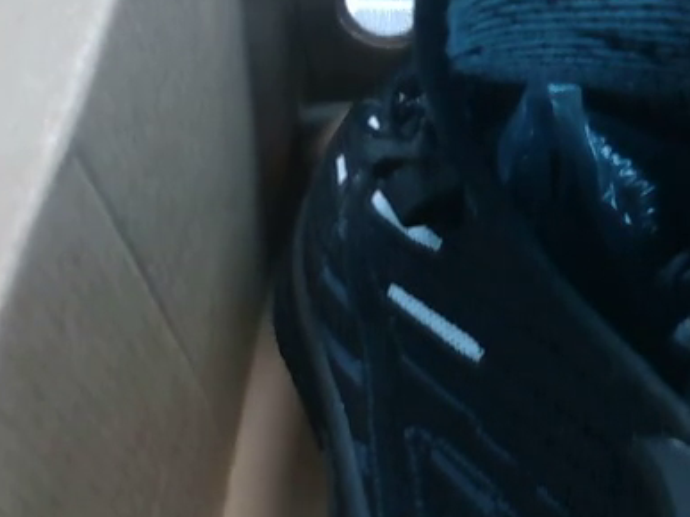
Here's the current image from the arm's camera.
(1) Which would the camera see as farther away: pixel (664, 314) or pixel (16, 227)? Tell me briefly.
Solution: Pixel (16, 227) is the more distant one.
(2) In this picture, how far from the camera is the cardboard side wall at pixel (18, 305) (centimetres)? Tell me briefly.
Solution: Roughly 18.0 cm from the viewpoint.
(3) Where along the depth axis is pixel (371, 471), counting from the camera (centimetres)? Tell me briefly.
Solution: The camera is 16.3 cm from pixel (371, 471).
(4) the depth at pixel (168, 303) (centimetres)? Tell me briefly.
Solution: The depth is 24.0 cm.
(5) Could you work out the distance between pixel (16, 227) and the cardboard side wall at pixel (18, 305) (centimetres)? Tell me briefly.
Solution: I'd say 1.6 cm.
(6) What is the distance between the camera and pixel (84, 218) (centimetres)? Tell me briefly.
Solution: Looks like 20.1 cm.
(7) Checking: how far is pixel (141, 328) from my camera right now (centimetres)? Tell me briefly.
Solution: Roughly 22.6 cm.
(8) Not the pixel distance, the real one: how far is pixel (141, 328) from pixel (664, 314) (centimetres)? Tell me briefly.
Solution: Best guess: 11.4 cm.
